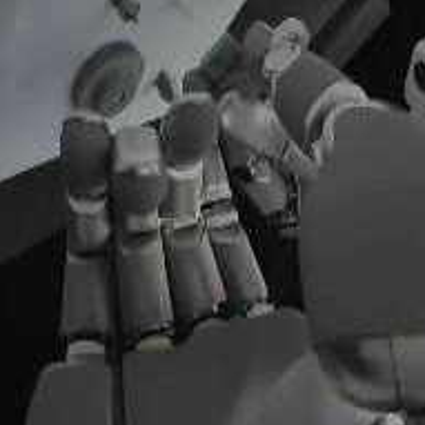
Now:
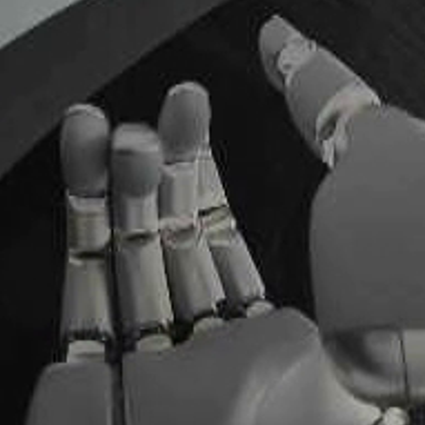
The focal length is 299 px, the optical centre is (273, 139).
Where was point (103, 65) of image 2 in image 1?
[21, 235]
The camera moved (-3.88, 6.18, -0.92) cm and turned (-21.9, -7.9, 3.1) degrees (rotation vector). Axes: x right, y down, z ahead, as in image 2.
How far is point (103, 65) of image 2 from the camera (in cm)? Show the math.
Same point in image 1: (21, 235)
Lens distortion: too large to triangulate
Depth by eye ≈ 32.0 cm
